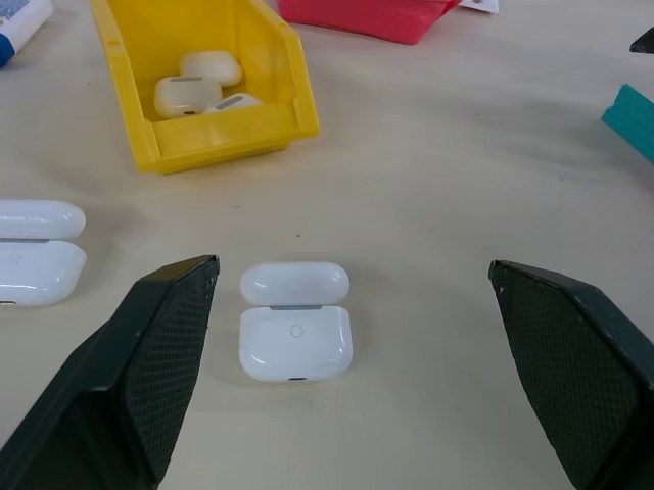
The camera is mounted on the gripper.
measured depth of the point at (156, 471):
0.066 m.
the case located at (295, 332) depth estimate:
0.188 m.
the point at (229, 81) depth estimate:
0.332 m.
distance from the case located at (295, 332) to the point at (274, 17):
0.227 m.
